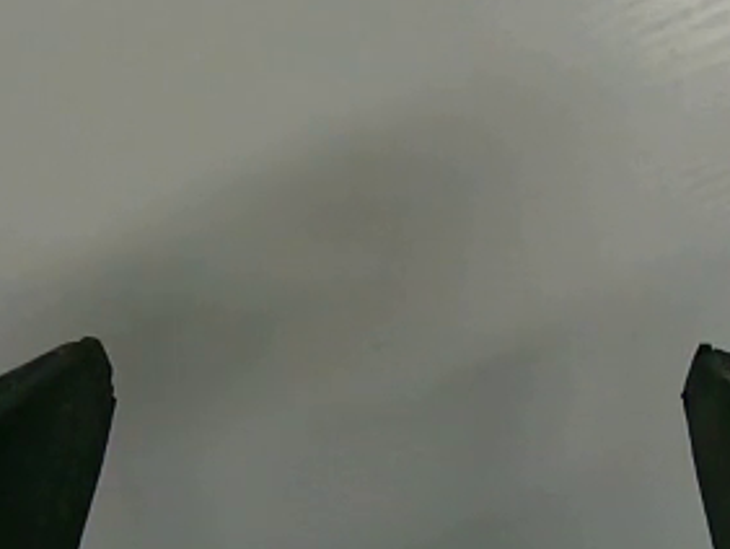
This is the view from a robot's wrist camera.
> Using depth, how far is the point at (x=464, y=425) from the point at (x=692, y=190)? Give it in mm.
72 millimetres or so.
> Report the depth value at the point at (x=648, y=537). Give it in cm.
The point at (x=648, y=537) sits about 22.3 centimetres away.
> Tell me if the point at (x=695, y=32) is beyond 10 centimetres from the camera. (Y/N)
Y
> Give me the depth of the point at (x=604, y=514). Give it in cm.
Roughly 22.5 centimetres.
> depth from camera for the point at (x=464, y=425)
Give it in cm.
Around 22.8 centimetres.
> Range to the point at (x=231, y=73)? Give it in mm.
It's roughly 225 millimetres from the lens.
